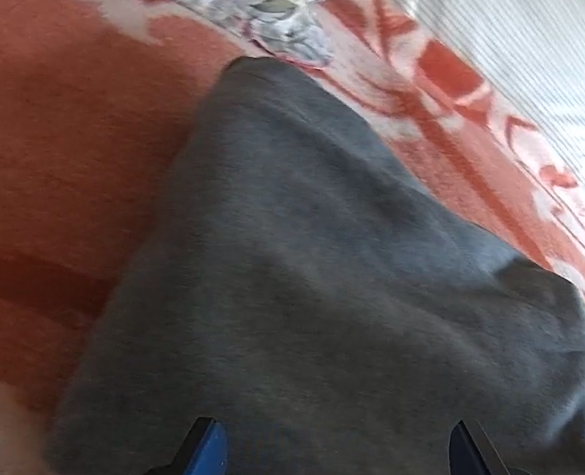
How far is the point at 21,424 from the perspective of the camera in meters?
0.130

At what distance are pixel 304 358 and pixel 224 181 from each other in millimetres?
78

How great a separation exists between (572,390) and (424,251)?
127 millimetres

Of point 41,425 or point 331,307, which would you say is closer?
point 41,425

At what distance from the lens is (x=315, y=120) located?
244 millimetres

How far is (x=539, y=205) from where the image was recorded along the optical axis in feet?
1.880

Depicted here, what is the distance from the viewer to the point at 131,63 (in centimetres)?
27.8

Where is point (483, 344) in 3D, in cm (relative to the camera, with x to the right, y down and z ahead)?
(9.7, 5.3, 20.9)

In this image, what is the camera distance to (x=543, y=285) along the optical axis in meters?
0.267

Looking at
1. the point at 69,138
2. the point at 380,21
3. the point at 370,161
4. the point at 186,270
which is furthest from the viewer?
the point at 380,21

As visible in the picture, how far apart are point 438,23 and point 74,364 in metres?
0.641

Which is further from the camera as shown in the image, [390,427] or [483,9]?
[483,9]

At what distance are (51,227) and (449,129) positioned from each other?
46.7 cm

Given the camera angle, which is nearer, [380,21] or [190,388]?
[190,388]

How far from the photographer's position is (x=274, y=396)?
143 millimetres

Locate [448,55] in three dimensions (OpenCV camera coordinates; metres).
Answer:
(0.224, -0.282, 0.611)

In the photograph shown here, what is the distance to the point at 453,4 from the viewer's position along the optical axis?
1.854ft

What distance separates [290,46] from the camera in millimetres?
418

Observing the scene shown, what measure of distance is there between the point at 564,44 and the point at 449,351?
2.238 feet

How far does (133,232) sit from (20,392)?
9.3 centimetres

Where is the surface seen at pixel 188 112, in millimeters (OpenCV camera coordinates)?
(-68, -83, 280)

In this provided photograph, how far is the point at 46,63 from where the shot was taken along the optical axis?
0.777ft

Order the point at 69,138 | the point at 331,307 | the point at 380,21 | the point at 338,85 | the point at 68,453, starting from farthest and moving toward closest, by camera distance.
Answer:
1. the point at 380,21
2. the point at 338,85
3. the point at 69,138
4. the point at 331,307
5. the point at 68,453
